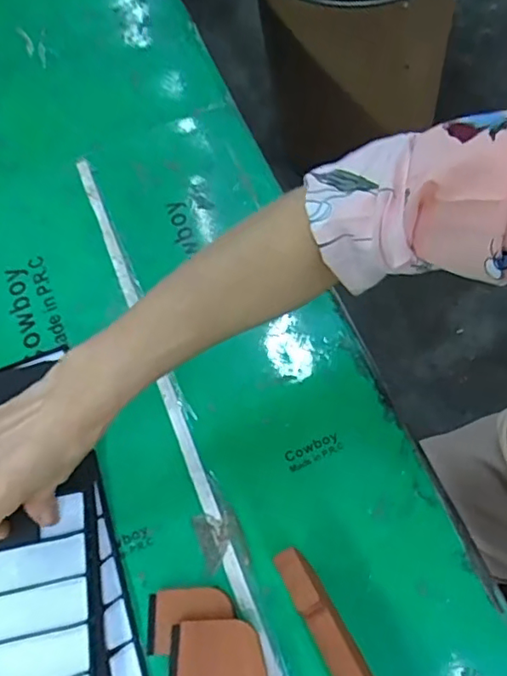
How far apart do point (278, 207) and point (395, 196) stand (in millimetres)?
70

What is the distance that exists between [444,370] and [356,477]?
791 millimetres

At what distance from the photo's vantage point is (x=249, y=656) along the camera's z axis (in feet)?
1.139

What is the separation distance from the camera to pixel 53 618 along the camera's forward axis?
381 mm

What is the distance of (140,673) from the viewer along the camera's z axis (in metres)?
0.377

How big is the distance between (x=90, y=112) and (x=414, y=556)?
0.512m

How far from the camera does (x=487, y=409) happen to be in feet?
3.783

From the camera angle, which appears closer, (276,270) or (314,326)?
(276,270)

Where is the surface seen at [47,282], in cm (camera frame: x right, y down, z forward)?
(-17.5, -4.8, 51.8)

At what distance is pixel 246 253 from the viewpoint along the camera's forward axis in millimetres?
322

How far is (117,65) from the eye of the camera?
62.6cm

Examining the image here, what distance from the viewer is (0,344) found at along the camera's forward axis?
1.627 ft

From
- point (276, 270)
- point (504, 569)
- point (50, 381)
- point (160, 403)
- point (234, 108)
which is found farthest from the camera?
point (234, 108)

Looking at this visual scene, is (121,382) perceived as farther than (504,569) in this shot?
No

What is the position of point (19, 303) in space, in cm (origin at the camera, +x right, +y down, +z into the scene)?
(-19.5, -3.0, 51.2)

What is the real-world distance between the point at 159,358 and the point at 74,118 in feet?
1.214

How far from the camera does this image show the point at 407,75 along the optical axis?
108.3 cm

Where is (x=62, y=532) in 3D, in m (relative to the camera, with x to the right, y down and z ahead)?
(-0.128, 0.133, 0.408)

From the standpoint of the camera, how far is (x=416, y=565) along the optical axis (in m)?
0.381

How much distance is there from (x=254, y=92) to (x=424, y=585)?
1306 millimetres

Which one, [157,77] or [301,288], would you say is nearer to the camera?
[301,288]

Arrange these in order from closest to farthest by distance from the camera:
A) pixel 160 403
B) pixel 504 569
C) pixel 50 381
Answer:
pixel 50 381 < pixel 160 403 < pixel 504 569

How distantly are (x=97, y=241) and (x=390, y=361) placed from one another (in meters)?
0.762
